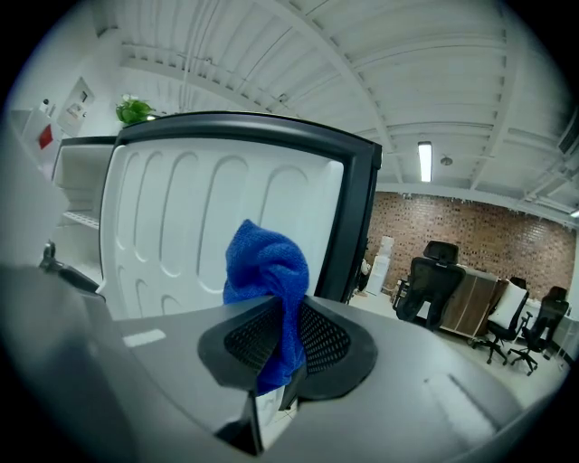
how far is point (x=356, y=112) from point (x=208, y=149) in real life
Round it. Answer in a sentence.
The 3D distance between point (x=208, y=149) and point (x=356, y=112) comes to 2.37 meters.

What depth does the camera see point (x=266, y=207) at? Round it. Answer in a sentence.
Measured from the camera, point (x=266, y=207) is 0.13 meters away.

how far between point (x=172, y=159) and point (x=181, y=301)
Round it. Answer in a sentence.
Measured in 3D, the distance from point (x=172, y=159) to point (x=181, y=301) is 0.18 meters.

What's the camera depth reading for point (x=203, y=140)? Round it. Answer in a sentence.
Point (x=203, y=140) lies at roughly 0.12 meters from the camera.

Give an estimate of the distance between point (x=203, y=140) and point (x=266, y=207). Round it. Answer in a sentence.
distance from point (x=203, y=140) to point (x=266, y=207) is roughly 0.11 meters

